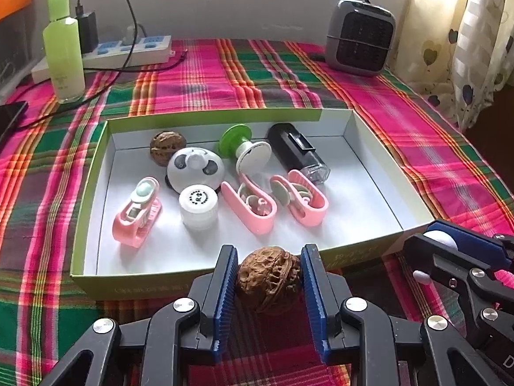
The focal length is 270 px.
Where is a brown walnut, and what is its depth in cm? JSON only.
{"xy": [268, 283], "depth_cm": 10.0}
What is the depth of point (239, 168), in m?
0.205
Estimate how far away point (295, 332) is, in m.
0.145
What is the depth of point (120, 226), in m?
0.151
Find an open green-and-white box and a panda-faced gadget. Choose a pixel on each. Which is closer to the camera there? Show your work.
Open green-and-white box: at (173, 254), depth ≈ 16.7 cm
Panda-faced gadget: at (194, 166), depth ≈ 19.5 cm
Depths: 16.7 < 19.5
Closer: open green-and-white box
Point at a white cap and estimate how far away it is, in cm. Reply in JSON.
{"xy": [199, 205], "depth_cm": 17.4}
